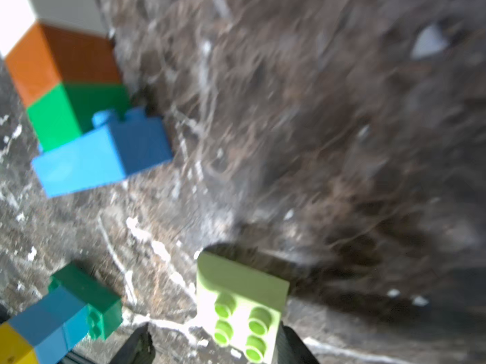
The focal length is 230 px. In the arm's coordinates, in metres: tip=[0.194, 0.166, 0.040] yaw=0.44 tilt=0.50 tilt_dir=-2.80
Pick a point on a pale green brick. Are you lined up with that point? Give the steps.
Pale green brick: at (240, 289)
Spot straight below the gripper: (224, 314)
Offset right in the image ≈ 0.005 m
Offset up in the image ≈ 0.010 m
Image right, in the arm's axes = (cos(yaw), sin(yaw)) = (cos(0.44), sin(0.44)) = (0.905, 0.426)
Image up, in the arm's axes = (-sin(yaw), cos(yaw)) = (-0.426, 0.905)
Move = offset right × image right + offset up × image up = 0.005 × (0.905, 0.426) + 0.010 × (-0.426, 0.905) = (0.000, 0.011) m
Target = tip + move = (0.194, 0.166) + (0.000, 0.011) = (0.194, 0.177) m
Distance to move = √(0.000² + 0.011²) = 0.011 m
Lined up (within 0.02 m)? 0.011 < 0.02, so yes
